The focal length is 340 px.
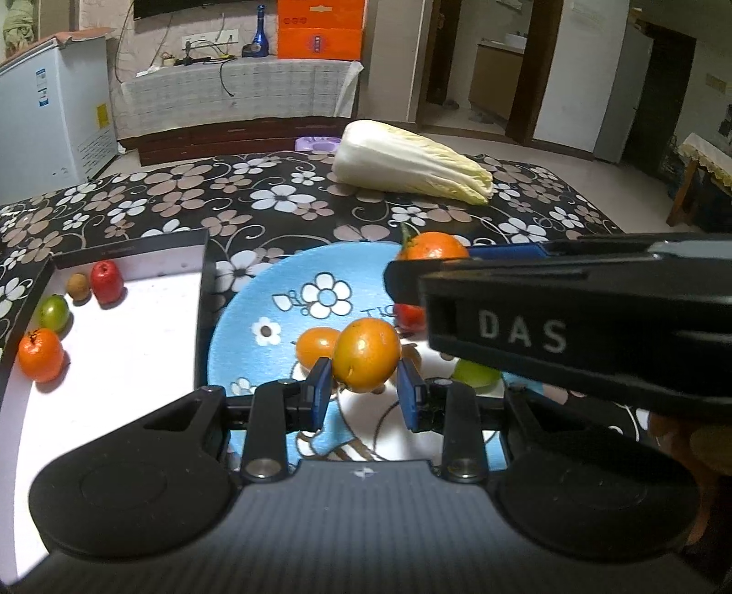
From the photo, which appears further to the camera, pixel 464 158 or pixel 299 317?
pixel 464 158

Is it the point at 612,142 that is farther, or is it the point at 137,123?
the point at 612,142

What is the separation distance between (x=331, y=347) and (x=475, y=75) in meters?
3.67

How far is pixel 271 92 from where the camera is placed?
143.5 centimetres

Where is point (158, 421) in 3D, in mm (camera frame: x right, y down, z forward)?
(-55, 36, 74)

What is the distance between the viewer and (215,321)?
0.793 ft

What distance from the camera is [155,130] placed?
1.40m

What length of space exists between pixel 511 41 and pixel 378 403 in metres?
3.40

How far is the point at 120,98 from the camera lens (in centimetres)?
145.2

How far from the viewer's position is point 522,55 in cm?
218.9

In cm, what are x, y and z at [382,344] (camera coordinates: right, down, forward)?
(0.7, 2.5, 14.6)

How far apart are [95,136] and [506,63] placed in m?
3.22

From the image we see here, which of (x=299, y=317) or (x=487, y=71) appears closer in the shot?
(x=299, y=317)

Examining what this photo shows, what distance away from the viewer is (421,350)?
0.23m

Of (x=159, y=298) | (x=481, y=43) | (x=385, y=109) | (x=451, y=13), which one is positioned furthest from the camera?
(x=481, y=43)

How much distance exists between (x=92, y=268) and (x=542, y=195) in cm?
60.0

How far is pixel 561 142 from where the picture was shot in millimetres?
2388

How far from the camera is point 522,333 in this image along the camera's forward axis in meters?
0.06

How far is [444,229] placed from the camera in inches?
14.61

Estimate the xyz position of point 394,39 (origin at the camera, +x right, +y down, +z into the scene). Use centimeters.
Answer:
(17.1, -149.4, 166.1)

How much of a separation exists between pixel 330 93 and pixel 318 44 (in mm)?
273

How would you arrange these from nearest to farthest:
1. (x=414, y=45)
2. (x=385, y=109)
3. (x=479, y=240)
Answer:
(x=479, y=240), (x=414, y=45), (x=385, y=109)

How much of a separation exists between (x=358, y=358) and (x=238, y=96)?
1.70 metres
